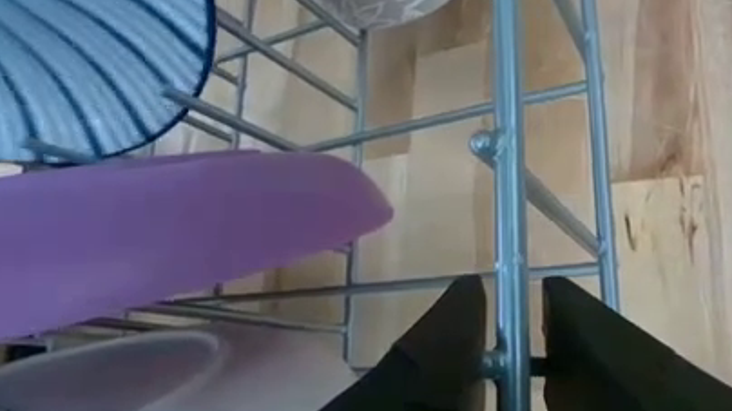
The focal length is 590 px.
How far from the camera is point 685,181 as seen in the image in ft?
0.674

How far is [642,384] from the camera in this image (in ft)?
0.203

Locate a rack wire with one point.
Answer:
(506, 145)

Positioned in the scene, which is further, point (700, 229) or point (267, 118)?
point (267, 118)

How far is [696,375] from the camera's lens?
2.49 inches

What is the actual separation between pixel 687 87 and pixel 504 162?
168 millimetres

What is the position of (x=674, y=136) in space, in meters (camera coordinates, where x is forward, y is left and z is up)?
(0.212, -0.119, 0.027)

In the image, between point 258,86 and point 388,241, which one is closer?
point 388,241

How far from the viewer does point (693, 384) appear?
0.061 meters

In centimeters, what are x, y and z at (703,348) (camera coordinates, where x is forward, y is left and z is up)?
(18.9, -11.7, -5.0)

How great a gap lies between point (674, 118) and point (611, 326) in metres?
0.169

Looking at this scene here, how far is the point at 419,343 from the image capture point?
76 mm

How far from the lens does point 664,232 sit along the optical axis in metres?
0.206

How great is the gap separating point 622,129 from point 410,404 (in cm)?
19.8

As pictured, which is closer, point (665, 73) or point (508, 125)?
point (508, 125)

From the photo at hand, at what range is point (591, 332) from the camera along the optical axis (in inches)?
3.00

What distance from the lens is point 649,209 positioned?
211 millimetres

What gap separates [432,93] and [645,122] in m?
0.101
